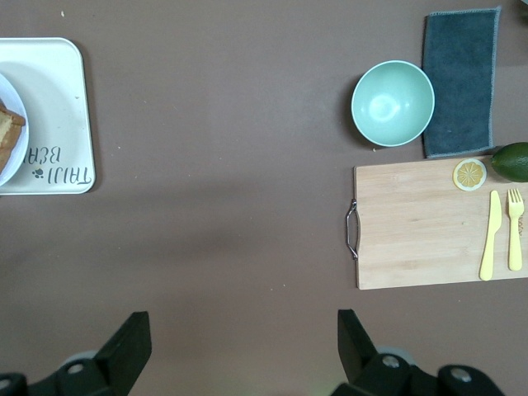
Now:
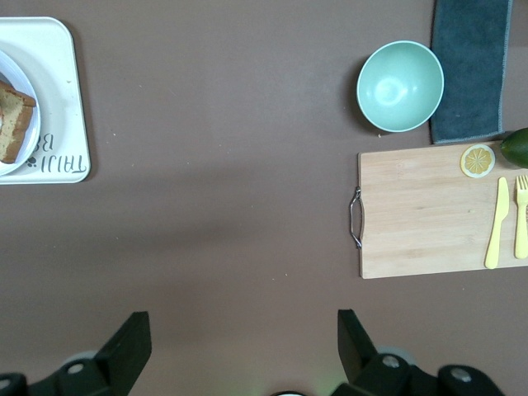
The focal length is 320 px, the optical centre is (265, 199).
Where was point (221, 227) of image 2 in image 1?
[221, 237]
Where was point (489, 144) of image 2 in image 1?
[480, 159]
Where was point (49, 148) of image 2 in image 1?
[56, 160]
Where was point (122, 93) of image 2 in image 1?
[127, 108]
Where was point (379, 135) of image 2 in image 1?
[374, 149]
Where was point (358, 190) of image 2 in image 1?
[354, 202]
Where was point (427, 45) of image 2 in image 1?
[418, 65]
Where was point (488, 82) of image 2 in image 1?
[478, 99]
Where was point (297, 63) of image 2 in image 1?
[294, 80]
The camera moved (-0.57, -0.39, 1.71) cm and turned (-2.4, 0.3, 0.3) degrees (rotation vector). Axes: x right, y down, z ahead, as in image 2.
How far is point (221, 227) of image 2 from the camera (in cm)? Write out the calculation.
Match in image 1: (221, 237)
Lens distortion: small
Corrected for the turn = (221, 237) rotated by (2.4, -0.3, -0.3) degrees = (220, 224)
Parallax in y = 224 − 227 = -3 px, too small to triangulate
Depth ≈ 58.8 cm
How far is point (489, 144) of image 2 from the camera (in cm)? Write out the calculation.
Match in image 1: (480, 159)
Lens distortion: small
Corrected for the turn = (480, 159) rotated by (2.4, -0.3, -0.3) degrees = (479, 144)
Parallax in x = 479 − 489 = -10 px
Pixels from centre = 479 − 265 = 214 px
Depth = (focal length × move right − pixels from centre × move ahead) ÷ parallax = (320 × (-0.57) − 214 × 1.71) ÷ (-10) = (-182.4 − 365.94) ÷ (-10) = -548.34 ÷ (-10) = 54.8 cm
